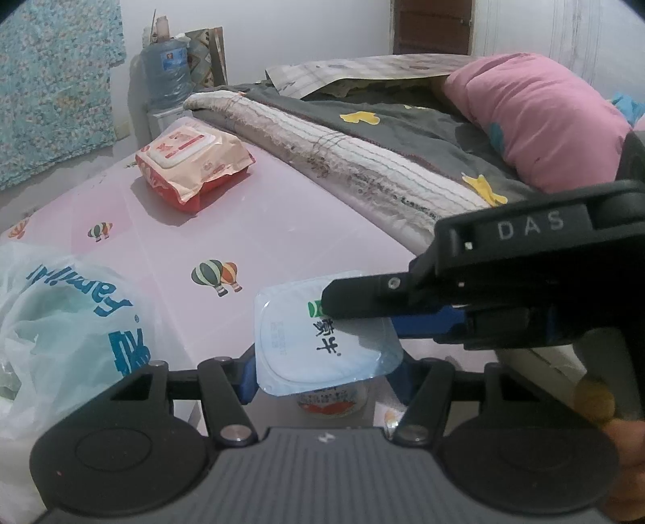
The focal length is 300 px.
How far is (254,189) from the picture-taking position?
0.330 meters

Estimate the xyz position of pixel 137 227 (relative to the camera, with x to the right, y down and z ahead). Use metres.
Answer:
(-0.225, -0.055, 0.304)

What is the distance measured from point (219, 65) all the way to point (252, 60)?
0.301 meters

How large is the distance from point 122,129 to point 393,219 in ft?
5.873

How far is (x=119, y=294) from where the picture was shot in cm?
12.7

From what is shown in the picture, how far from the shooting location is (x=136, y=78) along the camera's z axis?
3.824 feet

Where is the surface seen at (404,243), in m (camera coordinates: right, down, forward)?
(0.070, -0.028, 0.266)

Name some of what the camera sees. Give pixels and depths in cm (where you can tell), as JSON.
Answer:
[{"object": "wipes pack", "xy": [194, 165], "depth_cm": 30.7}, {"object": "pink tabletop", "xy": [282, 226], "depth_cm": 28.7}, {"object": "folded blanket", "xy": [363, 161], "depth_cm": 30.7}, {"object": "plastic bag", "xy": [69, 323]}]

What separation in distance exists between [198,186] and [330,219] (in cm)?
15.3

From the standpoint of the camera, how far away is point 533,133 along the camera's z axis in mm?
276

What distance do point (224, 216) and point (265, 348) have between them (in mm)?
224

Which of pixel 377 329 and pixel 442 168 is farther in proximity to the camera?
pixel 442 168

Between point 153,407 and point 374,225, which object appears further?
point 374,225

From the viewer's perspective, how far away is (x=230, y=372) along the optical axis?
9.6 cm

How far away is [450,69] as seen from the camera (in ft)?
1.805

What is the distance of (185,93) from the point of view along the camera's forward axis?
127.7 centimetres

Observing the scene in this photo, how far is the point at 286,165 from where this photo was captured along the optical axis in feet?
1.187

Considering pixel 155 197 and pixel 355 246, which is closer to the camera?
pixel 355 246
